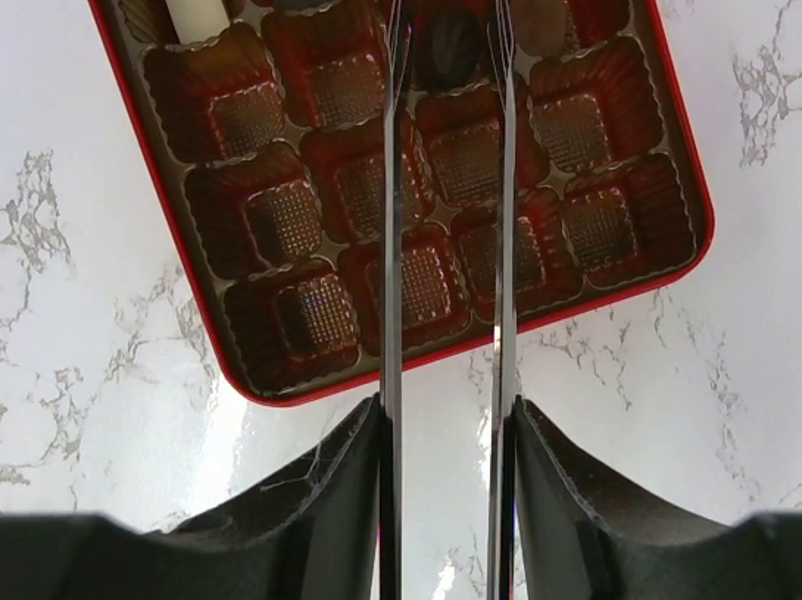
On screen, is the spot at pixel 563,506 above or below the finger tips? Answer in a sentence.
The spot at pixel 563,506 appears below the finger tips in the photo.
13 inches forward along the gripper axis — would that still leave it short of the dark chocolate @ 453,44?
no
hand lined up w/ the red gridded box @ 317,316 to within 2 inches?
no
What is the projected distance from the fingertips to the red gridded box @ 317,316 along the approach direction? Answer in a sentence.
That'd be 3.5 inches.
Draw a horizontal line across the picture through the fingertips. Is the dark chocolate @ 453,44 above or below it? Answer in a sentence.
In the picture, the dark chocolate @ 453,44 is above the fingertips.
